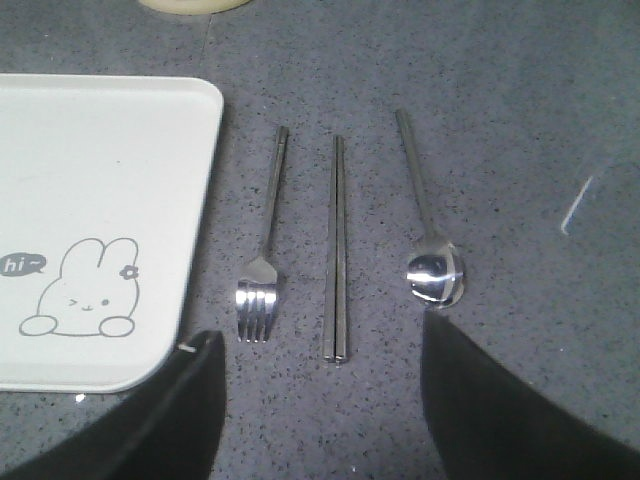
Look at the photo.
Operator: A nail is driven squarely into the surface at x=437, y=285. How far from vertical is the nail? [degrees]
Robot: 4°.
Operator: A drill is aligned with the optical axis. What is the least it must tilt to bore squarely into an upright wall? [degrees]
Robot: 55°.
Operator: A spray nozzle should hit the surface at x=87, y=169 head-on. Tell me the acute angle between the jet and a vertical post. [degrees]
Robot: 0°.
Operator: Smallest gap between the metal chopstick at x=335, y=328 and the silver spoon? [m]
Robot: 0.040 m.
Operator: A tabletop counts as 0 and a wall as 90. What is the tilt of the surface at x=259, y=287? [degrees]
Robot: 6°.
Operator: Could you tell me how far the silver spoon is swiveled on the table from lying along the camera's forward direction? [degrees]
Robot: 2°.
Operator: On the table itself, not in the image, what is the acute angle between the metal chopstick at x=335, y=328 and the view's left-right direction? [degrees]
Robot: 88°.
